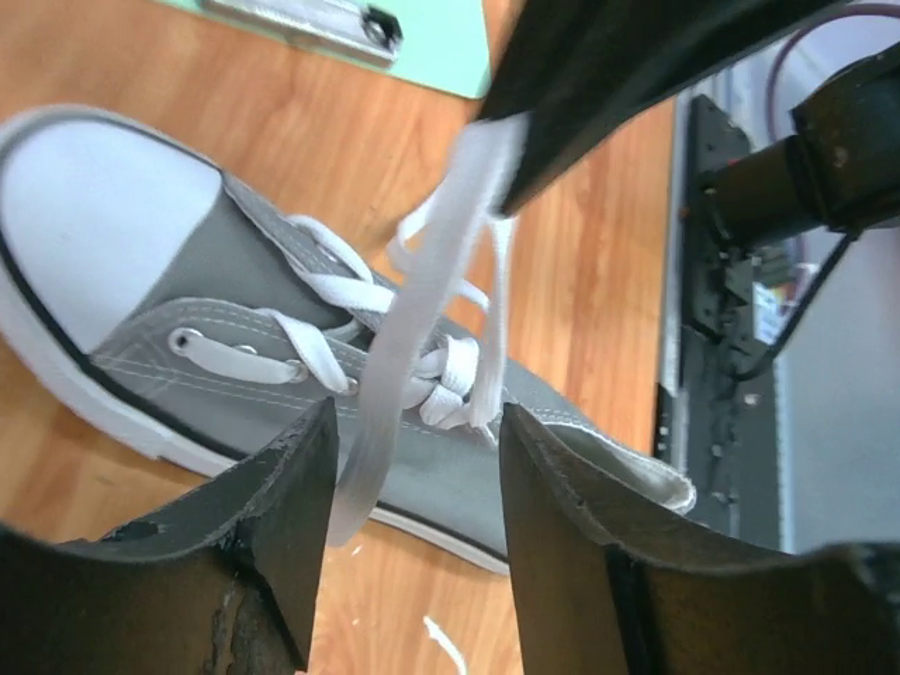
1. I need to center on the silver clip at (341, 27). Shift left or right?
left
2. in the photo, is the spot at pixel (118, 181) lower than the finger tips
no
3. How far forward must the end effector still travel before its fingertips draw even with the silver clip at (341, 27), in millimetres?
around 208 millimeters
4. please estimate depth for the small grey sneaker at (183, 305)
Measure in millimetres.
around 168 millimeters
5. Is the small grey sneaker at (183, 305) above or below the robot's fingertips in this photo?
above
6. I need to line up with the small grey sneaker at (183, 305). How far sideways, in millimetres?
left: 66 millimeters
